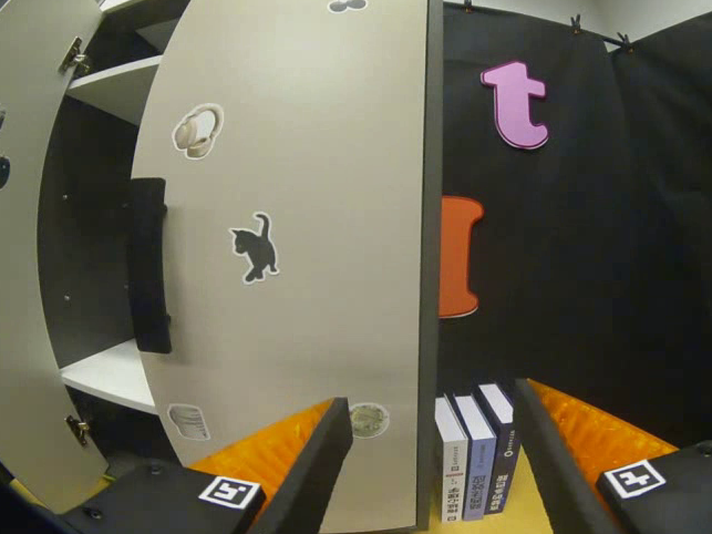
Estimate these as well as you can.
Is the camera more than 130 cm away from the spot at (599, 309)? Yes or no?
no
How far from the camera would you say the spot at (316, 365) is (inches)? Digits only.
12
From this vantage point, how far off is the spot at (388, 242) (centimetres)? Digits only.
29
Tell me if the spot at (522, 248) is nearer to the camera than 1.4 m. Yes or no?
yes
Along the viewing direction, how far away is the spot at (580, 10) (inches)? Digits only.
45
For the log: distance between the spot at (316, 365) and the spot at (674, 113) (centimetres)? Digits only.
111
